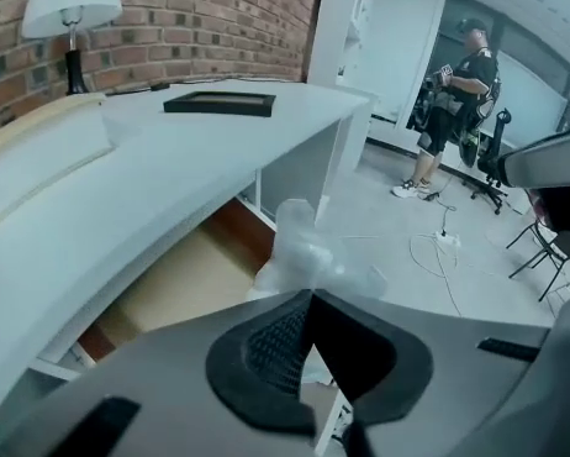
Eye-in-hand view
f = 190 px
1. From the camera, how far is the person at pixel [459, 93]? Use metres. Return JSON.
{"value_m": 0.820}
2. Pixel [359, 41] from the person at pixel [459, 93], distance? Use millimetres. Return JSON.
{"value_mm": 1169}
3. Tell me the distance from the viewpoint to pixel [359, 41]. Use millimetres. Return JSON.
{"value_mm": 1247}
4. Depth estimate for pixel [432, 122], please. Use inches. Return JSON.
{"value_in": 42.5}
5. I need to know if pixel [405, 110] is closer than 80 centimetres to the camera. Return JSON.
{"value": false}
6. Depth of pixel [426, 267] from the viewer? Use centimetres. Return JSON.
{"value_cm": 93.5}
